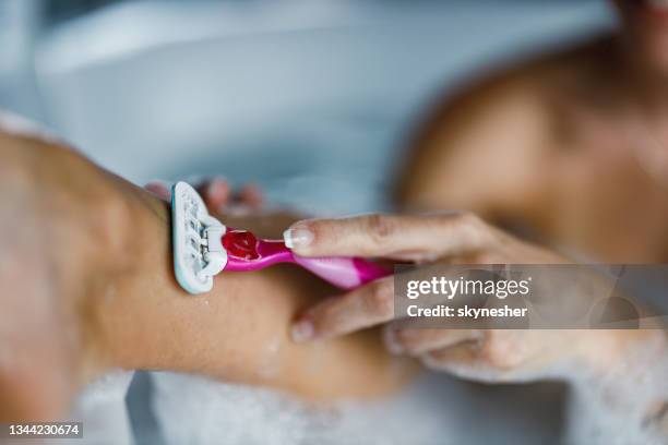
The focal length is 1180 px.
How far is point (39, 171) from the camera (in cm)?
39.1
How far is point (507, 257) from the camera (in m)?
0.51
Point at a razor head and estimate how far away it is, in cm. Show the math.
Pixel: (194, 240)
Opposite edges: (185, 182), (203, 291)
Size in the image = √((203 - 185)² + (291 - 182)²) = 110 px
True size ≈ 4.2 cm
Depth = focal length × true size / size in the image = 1180 × 4.2 / 110 = 45.1 cm
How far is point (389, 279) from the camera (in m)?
0.49
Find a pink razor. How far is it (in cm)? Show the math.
Pixel: (243, 250)
Opposite edges: (174, 235), (390, 274)
Size in the image = √((390 - 174)² + (274 - 235)²) = 219 px
True size ≈ 8.5 cm
Depth = focal length × true size / size in the image = 1180 × 8.5 / 219 = 45.8 cm
